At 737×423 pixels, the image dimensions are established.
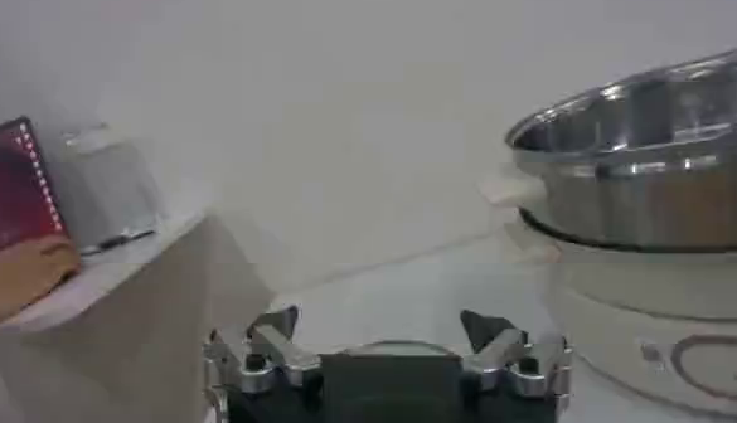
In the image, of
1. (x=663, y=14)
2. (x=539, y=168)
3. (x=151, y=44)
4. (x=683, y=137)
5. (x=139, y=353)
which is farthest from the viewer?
(x=139, y=353)

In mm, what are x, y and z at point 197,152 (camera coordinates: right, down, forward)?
(-305, -104, 732)

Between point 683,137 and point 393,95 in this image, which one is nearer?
point 683,137

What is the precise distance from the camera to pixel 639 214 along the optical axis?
28.0cm

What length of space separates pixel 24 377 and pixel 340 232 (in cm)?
84.1

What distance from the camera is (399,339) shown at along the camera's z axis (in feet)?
1.819

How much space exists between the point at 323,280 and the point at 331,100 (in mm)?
335

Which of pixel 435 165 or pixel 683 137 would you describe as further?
pixel 435 165

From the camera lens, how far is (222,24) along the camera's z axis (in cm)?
65.5

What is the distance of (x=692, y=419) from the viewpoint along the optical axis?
1.083ft

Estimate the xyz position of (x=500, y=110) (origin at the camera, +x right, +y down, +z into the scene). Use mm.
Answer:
(209, -160, 659)

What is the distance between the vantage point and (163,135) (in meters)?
0.726

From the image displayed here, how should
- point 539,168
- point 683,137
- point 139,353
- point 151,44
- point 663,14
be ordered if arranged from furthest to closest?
point 139,353 → point 151,44 → point 663,14 → point 683,137 → point 539,168

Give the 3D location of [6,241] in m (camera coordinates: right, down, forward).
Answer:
(-0.659, 0.054, 0.738)

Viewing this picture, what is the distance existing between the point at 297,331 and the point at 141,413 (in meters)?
0.576

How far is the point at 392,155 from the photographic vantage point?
702mm

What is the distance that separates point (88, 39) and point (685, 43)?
0.921m

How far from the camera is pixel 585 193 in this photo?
30.1 centimetres

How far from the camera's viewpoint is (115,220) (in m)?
0.730

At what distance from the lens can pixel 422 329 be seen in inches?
21.90

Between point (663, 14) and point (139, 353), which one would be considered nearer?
point (663, 14)

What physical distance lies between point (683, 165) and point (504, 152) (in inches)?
17.36

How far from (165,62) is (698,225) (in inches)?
28.95
